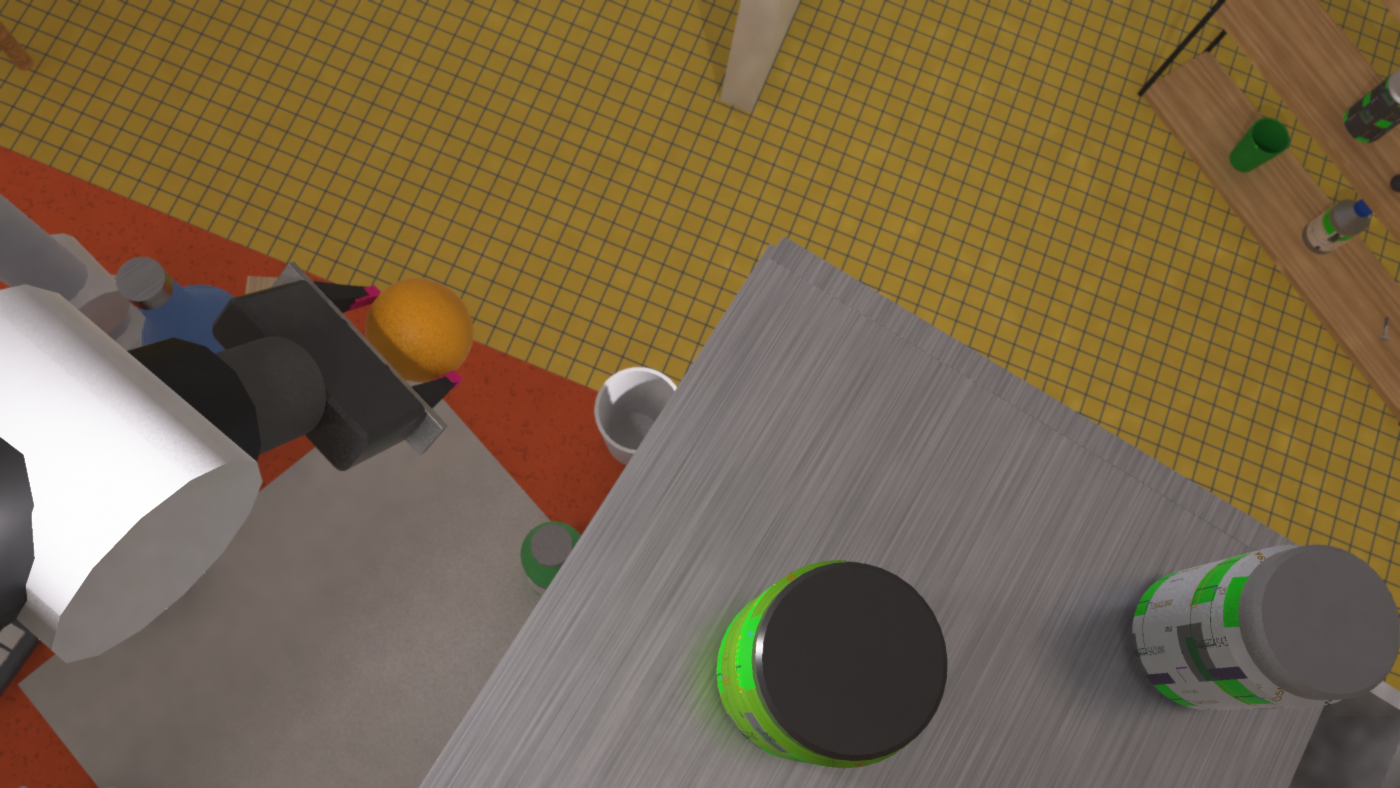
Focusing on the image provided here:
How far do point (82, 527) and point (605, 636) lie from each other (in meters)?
0.21

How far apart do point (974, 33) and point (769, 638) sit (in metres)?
2.03

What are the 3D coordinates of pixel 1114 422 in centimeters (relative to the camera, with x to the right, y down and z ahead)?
(70.1, 4.8, 208.7)

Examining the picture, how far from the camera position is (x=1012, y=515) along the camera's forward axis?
565 mm

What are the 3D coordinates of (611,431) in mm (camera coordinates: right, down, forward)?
(-78, 33, 1089)

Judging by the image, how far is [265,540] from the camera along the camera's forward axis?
1041 mm

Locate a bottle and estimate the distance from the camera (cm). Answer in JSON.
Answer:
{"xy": [546, 552], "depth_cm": 89.8}

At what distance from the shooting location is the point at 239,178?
2.06 meters

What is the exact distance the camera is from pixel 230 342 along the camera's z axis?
2.032 ft

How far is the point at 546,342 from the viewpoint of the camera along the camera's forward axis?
2037 mm

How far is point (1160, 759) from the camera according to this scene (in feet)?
1.78

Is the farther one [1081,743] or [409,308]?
[409,308]

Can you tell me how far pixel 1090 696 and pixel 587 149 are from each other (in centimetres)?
172.0

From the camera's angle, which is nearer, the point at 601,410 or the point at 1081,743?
the point at 1081,743

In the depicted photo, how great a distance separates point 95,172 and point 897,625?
198.7 cm

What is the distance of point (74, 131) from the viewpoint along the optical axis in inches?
81.12

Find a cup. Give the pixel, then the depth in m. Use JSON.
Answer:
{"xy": [630, 408], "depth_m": 1.083}

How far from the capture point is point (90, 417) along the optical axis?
1.488 ft
